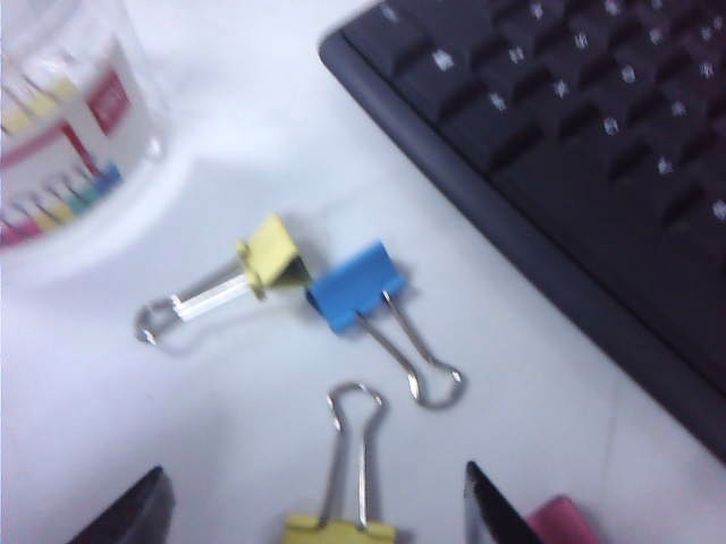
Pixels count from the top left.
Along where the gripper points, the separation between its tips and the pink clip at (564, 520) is 0.9 centimeters.
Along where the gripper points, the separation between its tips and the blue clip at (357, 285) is 5.9 centimeters.
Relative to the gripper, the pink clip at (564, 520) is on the right.
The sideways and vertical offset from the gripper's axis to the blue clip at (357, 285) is 0.4 centimeters to the right and 0.3 centimeters up.
